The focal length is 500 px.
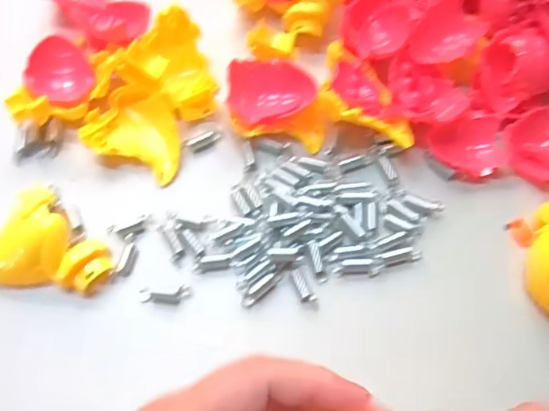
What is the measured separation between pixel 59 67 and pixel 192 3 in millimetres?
113

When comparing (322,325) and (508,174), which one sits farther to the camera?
(508,174)

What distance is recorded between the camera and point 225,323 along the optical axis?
0.271m

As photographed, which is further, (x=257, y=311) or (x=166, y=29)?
(x=166, y=29)

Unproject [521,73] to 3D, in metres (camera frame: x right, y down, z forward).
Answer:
(0.146, -0.078, 0.304)

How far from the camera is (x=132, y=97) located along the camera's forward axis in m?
0.303

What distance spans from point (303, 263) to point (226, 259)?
0.140 feet

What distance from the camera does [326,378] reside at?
18.9cm

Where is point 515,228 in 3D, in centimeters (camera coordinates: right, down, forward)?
(13.9, 1.4, 29.6)

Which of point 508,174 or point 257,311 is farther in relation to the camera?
point 508,174

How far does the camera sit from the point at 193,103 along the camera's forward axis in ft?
0.996

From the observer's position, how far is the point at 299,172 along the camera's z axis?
29.7 centimetres

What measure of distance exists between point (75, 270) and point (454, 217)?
0.706ft

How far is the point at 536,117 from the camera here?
0.309m

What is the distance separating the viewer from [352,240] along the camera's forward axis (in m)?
0.287

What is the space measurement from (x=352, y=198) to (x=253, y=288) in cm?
7.6

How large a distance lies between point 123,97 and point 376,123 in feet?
0.500

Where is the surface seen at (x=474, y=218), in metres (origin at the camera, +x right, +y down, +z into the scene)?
(0.117, 0.008, 0.299)

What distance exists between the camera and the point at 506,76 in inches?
12.00

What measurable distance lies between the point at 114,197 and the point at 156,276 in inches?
2.14

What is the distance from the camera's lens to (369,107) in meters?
0.308
